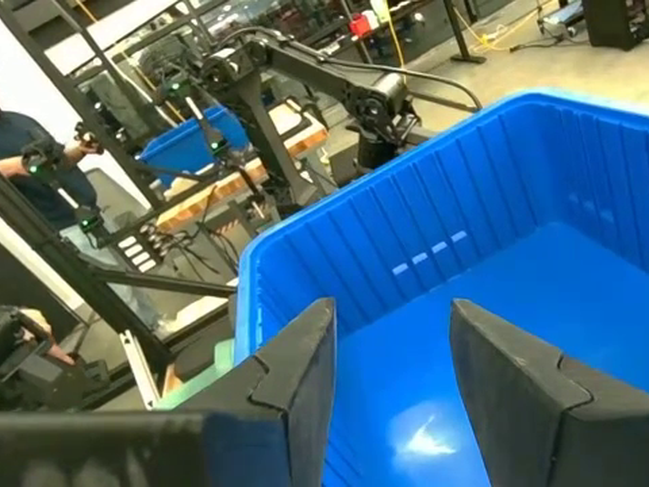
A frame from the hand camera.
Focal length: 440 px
(1) I'd like to know which is nearer the camera: the surface at (392, 87) or the surface at (229, 310).
Solution: surface at (392, 87)
(2) I'd like to know which is nearer the camera: the surface at (630, 276) or the surface at (137, 172).
Solution: surface at (630, 276)
(3) I'd like to know which is nearer the camera: the surface at (352, 203) or the surface at (433, 57).
Solution: surface at (352, 203)
(4) Give the depth of the surface at (287, 280) relative to the camera. [inches] Digits only.
Solution: 22.0
(5) dist the surface at (392, 87) to the surface at (137, 172)? [inches] Digits only.
Solution: 67.5
(6) what is distance between the surface at (229, 310) and the surface at (433, 57)
[inches] Digits only.
Solution: 209.7
